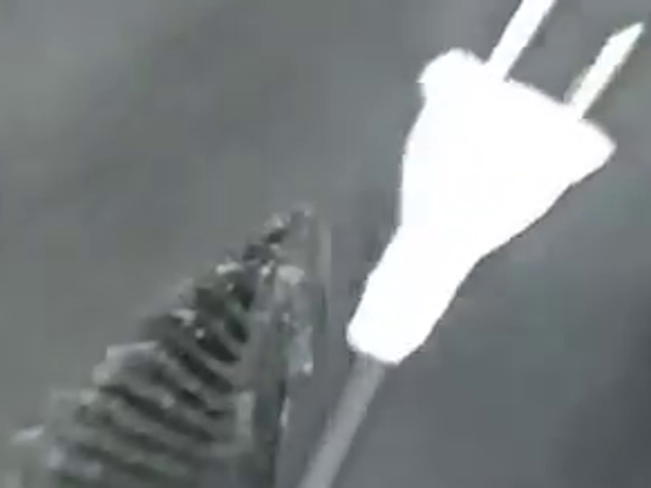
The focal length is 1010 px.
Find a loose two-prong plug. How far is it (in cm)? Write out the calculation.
Position in the image: (484, 153)
Edge pixels: (421, 111), (530, 223)
Size in the image = √((530 - 421)² + (223 - 111)²) = 156 px
Real size ≈ 2.2 cm
Distance from the camera = focal length · real size / size in the image = 1010 · 2.2 / 156 = 14.2 cm
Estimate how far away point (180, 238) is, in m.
0.132
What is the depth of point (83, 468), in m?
0.085
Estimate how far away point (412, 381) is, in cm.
14.1
